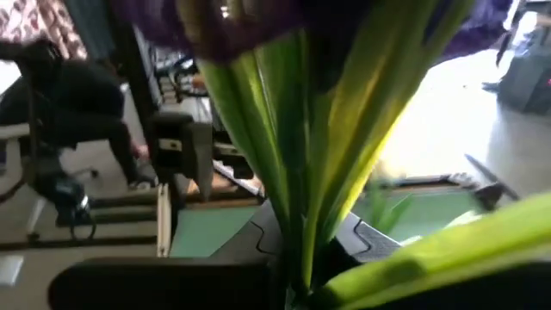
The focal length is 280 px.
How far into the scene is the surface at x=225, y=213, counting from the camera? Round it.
67 cm
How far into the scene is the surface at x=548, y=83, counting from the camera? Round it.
271 cm
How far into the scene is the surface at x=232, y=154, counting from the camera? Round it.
28 cm
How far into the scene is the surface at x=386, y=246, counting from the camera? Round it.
6 cm
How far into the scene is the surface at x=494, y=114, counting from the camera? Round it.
285 cm
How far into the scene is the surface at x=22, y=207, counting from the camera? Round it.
190 cm
